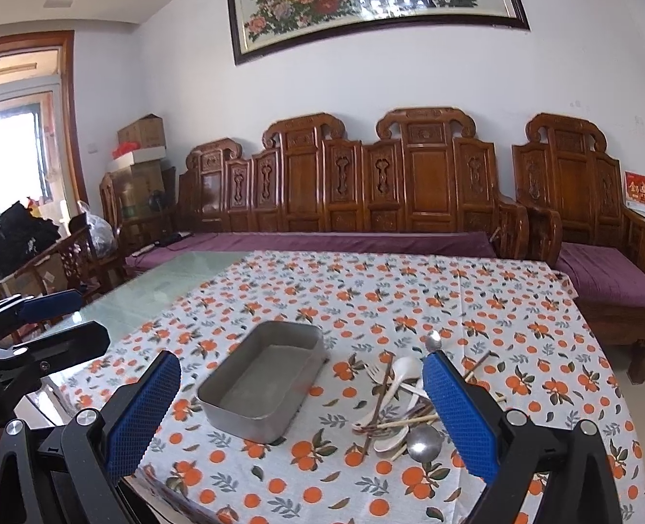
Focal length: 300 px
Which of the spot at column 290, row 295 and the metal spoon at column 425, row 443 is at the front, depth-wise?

the metal spoon at column 425, row 443

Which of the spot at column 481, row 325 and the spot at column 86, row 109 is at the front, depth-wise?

the spot at column 481, row 325

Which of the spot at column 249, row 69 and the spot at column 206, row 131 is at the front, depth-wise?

the spot at column 249, row 69

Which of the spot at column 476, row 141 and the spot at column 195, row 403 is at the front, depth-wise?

the spot at column 195, row 403

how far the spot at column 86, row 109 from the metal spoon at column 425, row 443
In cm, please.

284.7 centimeters

